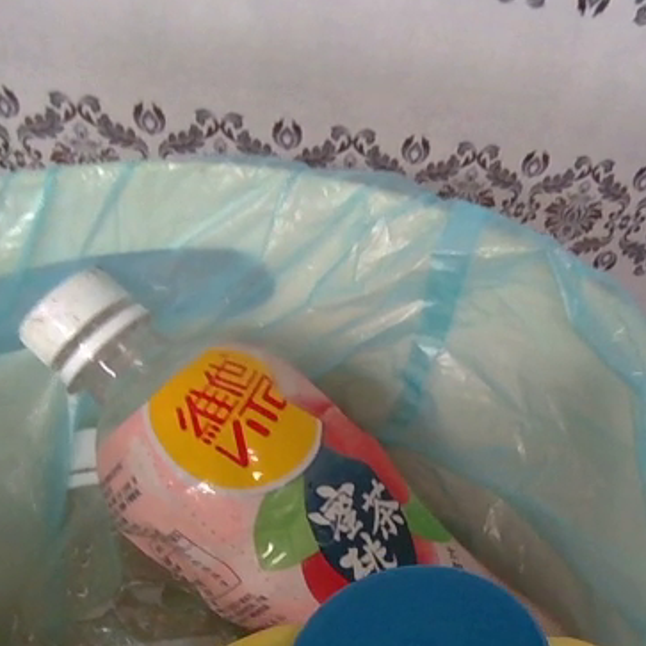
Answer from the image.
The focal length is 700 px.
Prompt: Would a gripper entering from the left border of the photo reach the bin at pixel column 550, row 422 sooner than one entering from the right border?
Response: No.

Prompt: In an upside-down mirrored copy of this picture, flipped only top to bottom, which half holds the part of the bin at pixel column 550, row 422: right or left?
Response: Right.

